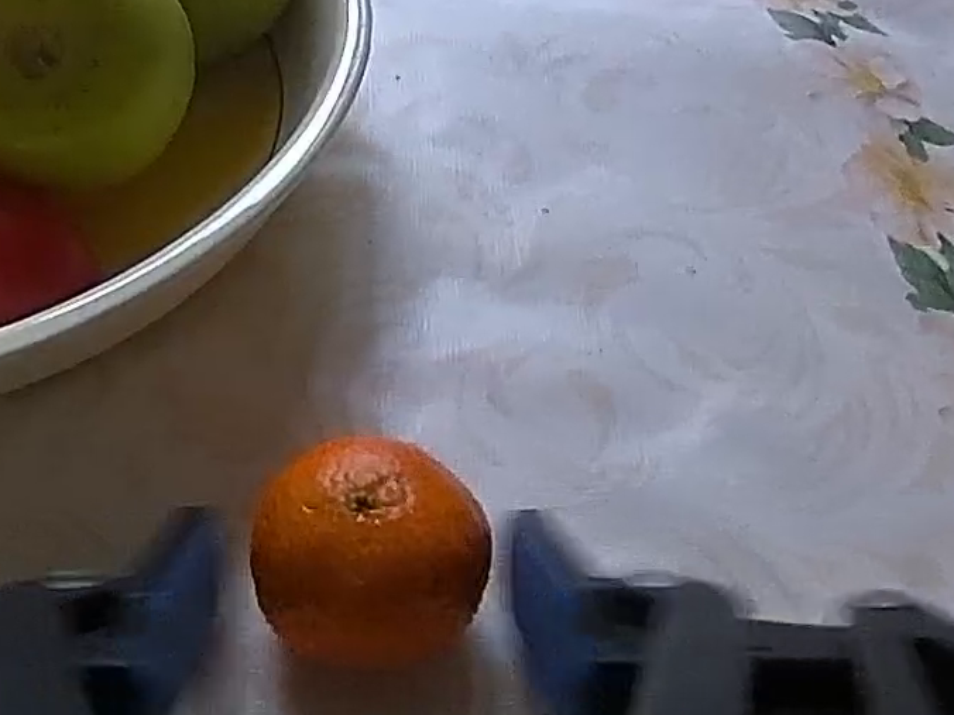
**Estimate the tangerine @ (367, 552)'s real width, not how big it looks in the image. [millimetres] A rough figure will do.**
The estimated width of the tangerine @ (367, 552) is 31 mm.

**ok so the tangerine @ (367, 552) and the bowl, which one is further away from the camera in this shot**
Of the tangerine @ (367, 552) and the bowl, the one with the larger depth is the bowl.

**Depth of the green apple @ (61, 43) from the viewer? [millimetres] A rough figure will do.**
The camera is separated from the green apple @ (61, 43) by 178 mm.

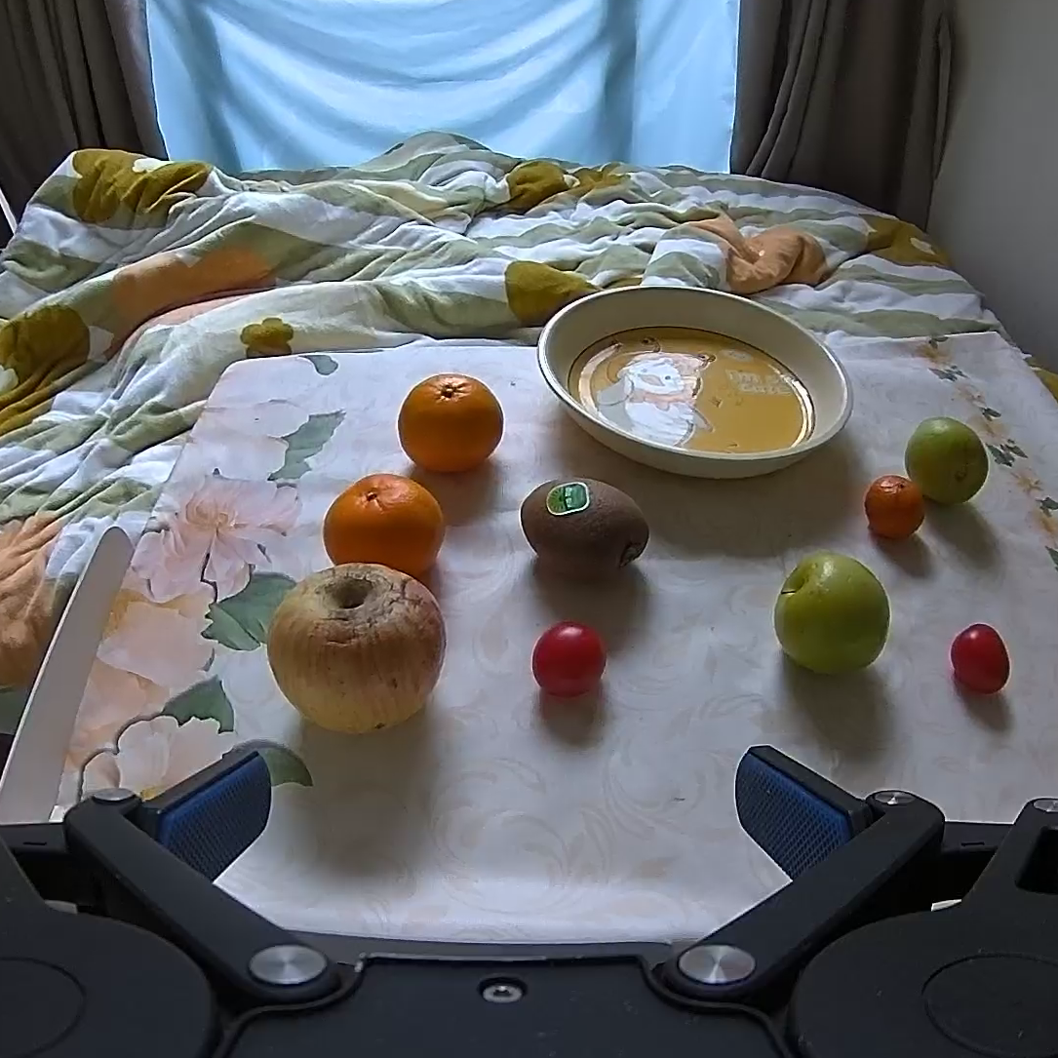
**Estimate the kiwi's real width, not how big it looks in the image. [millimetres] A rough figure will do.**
The estimated width of the kiwi is 51 mm.

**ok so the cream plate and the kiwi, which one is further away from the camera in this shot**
Of the cream plate and the kiwi, the one with the larger depth is the cream plate.

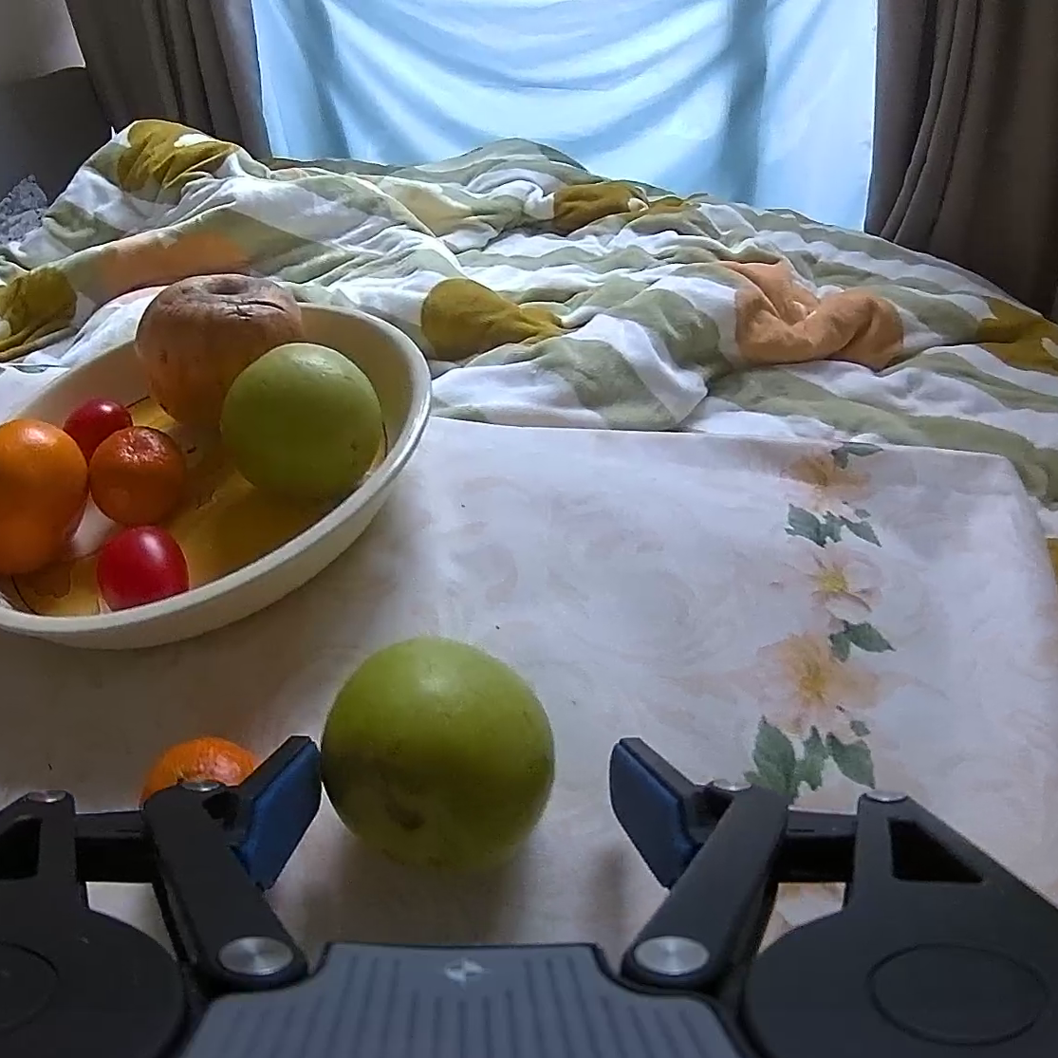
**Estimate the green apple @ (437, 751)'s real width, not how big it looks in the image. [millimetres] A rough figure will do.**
The estimated width of the green apple @ (437, 751) is 44 mm.

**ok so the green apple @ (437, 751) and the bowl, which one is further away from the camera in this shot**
Of the green apple @ (437, 751) and the bowl, the one with the larger depth is the bowl.

